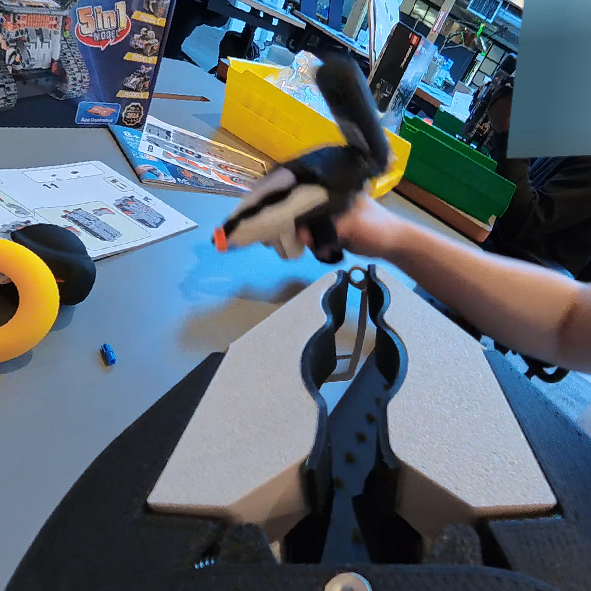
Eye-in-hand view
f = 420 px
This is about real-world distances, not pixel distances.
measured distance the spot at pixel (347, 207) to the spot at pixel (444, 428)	0.313 m
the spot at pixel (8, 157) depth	0.420 m
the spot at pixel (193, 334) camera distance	0.328 m
